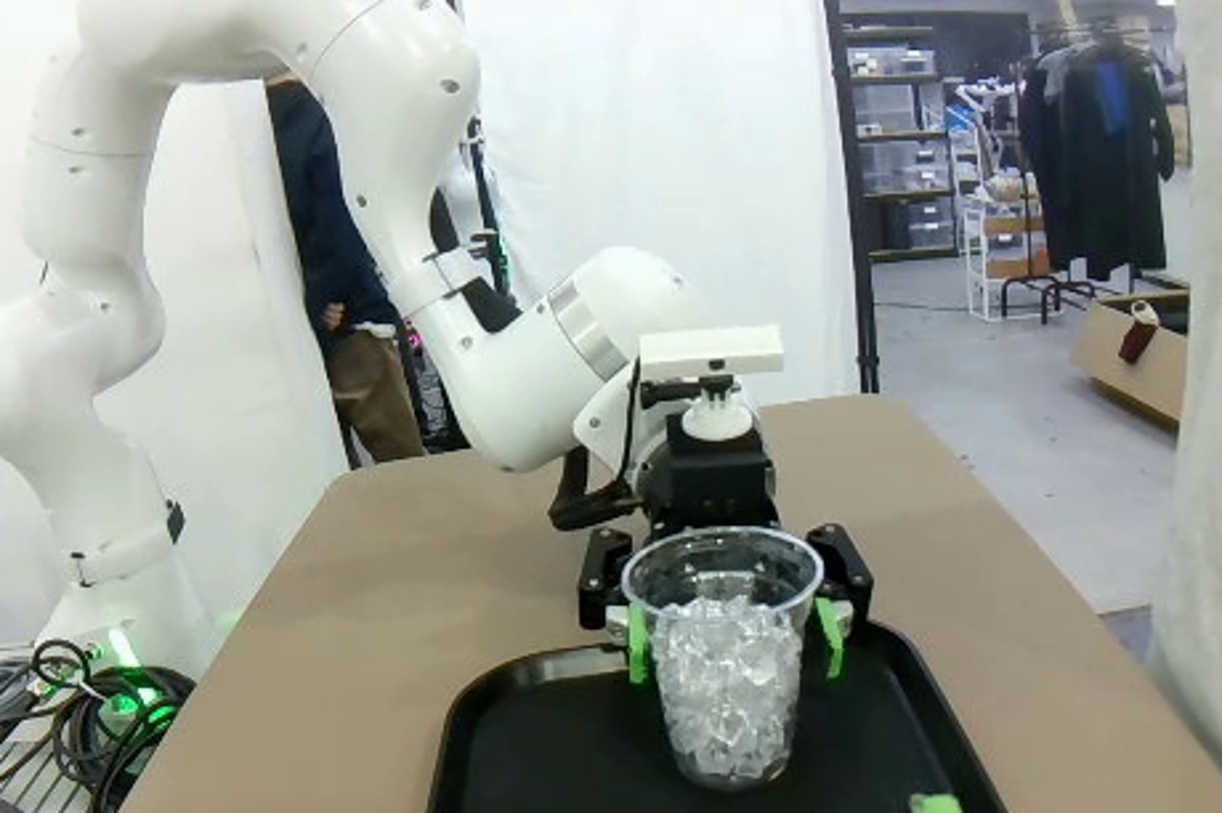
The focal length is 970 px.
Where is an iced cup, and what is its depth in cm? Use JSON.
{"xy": [739, 625], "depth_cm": 39.7}
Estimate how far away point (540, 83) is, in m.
2.193
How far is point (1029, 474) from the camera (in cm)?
273.0
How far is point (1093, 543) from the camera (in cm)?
228.1
